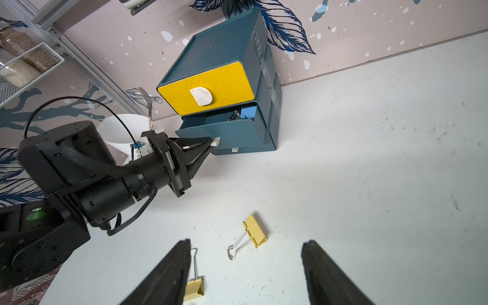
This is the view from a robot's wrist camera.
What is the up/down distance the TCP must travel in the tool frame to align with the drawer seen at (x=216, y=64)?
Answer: Up 8.1 cm.
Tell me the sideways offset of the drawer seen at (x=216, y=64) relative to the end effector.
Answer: Left 5.1 cm.
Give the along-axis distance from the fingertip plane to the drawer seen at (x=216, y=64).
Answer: 25.1 cm.
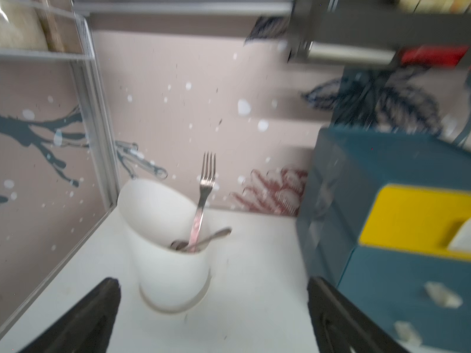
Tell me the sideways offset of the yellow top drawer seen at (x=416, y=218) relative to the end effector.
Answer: Right 20.1 cm.
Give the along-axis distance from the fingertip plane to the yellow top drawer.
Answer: 9.3 cm.
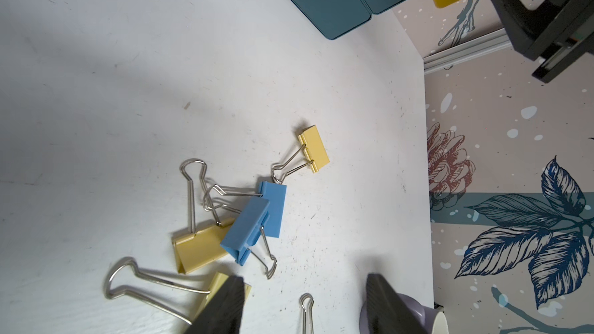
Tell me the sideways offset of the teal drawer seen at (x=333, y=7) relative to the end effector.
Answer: Right 3.7 cm.
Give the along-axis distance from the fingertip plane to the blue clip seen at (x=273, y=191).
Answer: 13.1 cm.
